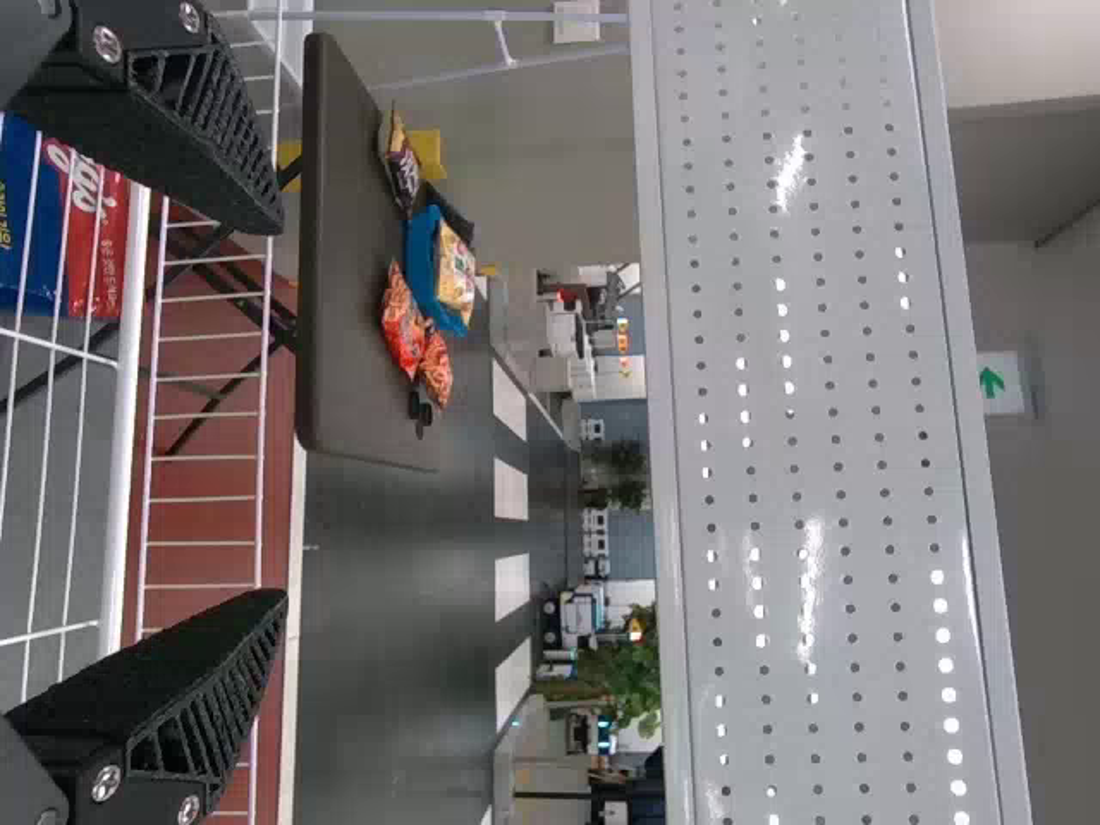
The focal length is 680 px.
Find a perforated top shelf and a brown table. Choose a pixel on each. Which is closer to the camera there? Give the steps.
Perforated top shelf: at (810, 413), depth ≈ 39.3 cm
Brown table: at (353, 342), depth ≈ 126.0 cm
Comparison: 39.3 < 126.0
Answer: perforated top shelf
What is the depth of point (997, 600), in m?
0.364
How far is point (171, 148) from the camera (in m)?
0.117
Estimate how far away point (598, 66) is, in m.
1.637
